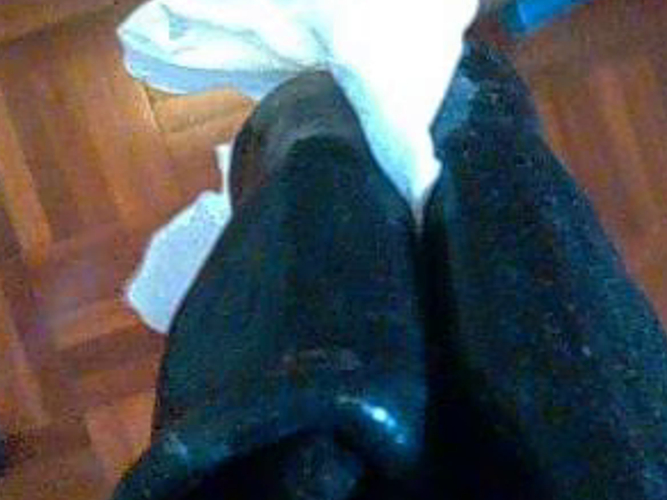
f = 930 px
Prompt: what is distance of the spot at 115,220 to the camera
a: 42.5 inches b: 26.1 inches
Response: b

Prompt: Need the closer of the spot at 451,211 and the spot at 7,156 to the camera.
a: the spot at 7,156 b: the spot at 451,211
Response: b

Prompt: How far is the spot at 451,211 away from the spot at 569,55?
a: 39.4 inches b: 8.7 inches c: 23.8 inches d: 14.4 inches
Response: c

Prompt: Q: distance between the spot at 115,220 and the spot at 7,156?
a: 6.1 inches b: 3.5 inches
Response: b

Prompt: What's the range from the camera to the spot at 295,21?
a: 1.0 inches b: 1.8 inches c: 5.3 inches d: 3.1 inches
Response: d

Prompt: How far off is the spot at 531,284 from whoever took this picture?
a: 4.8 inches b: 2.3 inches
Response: b

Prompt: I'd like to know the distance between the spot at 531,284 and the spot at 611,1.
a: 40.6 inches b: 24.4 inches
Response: b

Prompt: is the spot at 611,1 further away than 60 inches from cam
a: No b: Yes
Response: a

